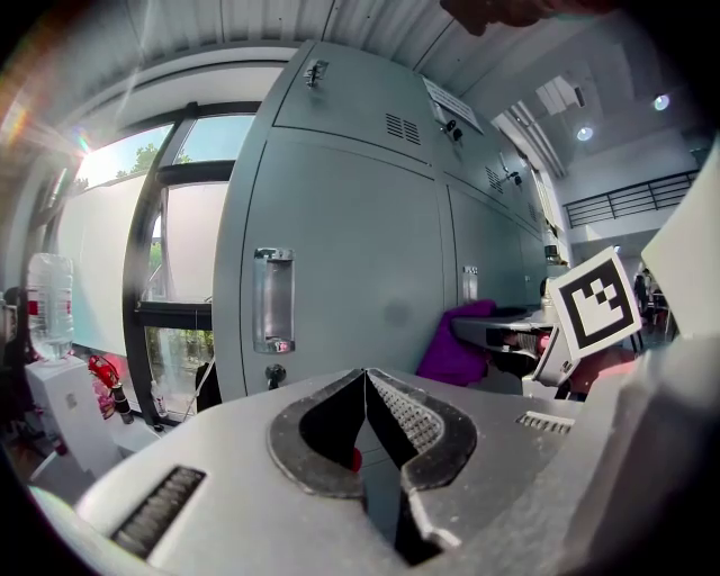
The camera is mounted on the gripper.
point (341, 316) depth estimate (mm):
183
point (484, 222) depth estimate (mm):
289
point (240, 421) depth estimate (mm):
49
point (393, 416) depth estimate (mm):
77
point (237, 237) depth estimate (mm):
149
point (217, 394) depth estimate (mm):
518
point (341, 316) distance from point (240, 421) (mm):
139
